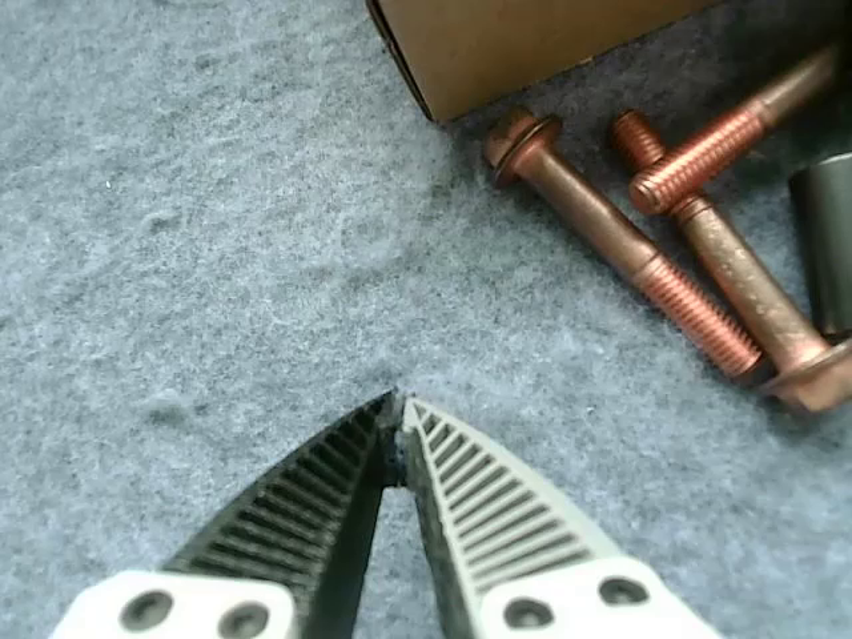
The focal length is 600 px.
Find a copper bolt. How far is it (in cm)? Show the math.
Pixel: (519, 145)
Endpoints: (502, 121), (699, 347)
Apparent size = sqrt((699 - 502)^2 + (347 - 121)^2) = 300 px
Physical size: about 6.6 cm
Depth = focal length * physical size / apparent size = 600 * 6.6 / 300 = 13.2 cm
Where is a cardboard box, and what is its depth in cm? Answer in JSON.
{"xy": [462, 52], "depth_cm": 12.3}
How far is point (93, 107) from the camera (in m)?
0.181
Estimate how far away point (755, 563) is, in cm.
12.2
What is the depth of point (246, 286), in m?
0.159
